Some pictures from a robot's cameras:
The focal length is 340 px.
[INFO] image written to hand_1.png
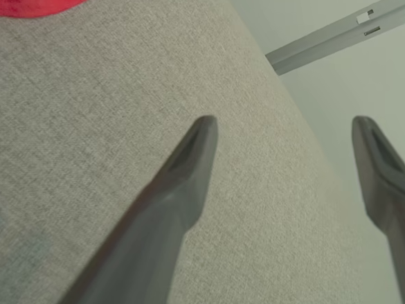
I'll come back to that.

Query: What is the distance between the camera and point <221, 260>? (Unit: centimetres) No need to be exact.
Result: about 24 centimeters
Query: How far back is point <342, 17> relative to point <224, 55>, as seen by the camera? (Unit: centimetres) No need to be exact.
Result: about 31 centimeters
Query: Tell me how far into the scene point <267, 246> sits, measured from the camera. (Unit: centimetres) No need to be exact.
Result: about 29 centimeters
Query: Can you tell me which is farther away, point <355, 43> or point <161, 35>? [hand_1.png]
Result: point <355, 43>
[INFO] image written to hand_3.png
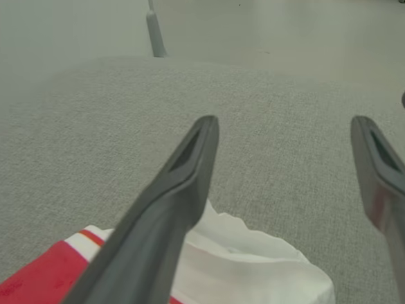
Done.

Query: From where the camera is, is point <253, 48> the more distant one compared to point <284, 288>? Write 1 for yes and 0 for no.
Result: 1
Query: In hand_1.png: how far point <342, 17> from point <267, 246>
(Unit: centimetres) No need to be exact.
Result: about 55 centimeters
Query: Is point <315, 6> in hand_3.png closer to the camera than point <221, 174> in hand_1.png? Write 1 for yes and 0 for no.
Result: 0
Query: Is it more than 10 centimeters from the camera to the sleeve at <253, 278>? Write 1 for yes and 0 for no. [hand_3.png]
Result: 1
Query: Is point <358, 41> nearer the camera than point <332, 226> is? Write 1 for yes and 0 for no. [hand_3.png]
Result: 0
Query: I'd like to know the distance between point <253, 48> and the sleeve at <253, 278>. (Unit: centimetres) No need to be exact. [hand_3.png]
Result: about 136 centimeters
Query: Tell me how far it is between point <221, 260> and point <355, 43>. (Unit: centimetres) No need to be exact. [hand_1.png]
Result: about 62 centimeters
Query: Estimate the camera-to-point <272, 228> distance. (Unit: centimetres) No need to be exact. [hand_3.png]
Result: about 23 centimeters
